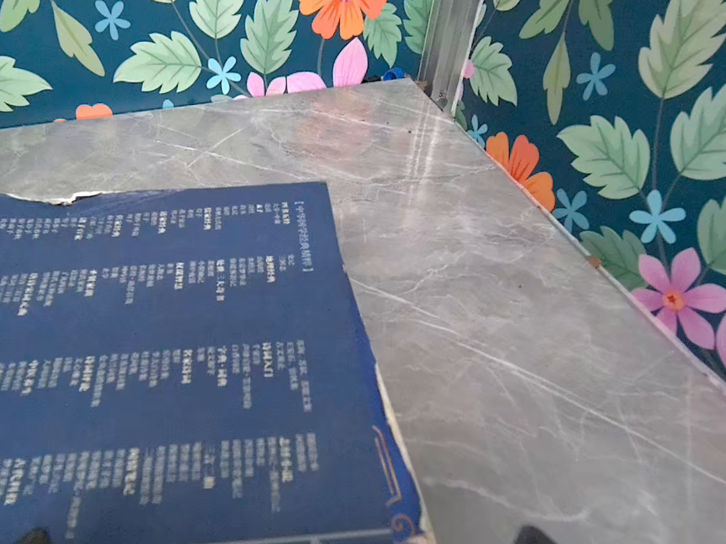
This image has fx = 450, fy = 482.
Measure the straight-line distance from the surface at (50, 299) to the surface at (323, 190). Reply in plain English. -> The surface at (323, 190) lies at a distance from the surface at (50, 299) of about 10.8 cm.
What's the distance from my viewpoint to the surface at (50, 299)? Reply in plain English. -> The estimated depth of the surface at (50, 299) from the camera is 13.4 cm.
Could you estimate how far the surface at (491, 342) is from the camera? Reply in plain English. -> The distance between the lens and the surface at (491, 342) is 25.4 cm.
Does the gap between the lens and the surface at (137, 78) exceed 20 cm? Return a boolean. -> true
